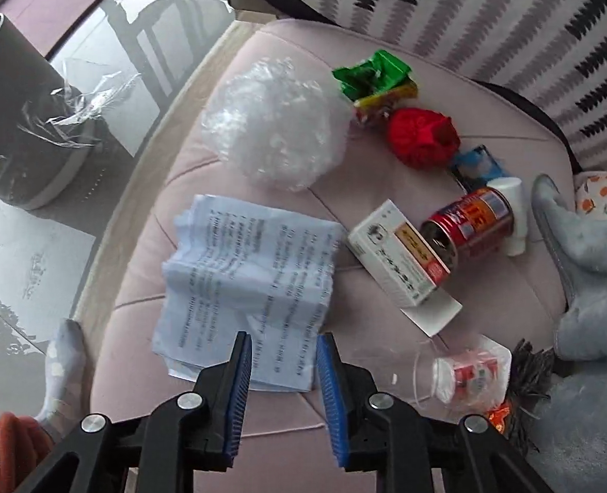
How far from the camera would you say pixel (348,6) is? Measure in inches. about 13.2 in
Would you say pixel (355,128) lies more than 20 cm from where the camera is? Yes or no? yes
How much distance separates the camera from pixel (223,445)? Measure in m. about 0.062 m
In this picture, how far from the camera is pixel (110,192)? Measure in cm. about 43.1 cm
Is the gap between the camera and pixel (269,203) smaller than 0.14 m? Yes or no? no
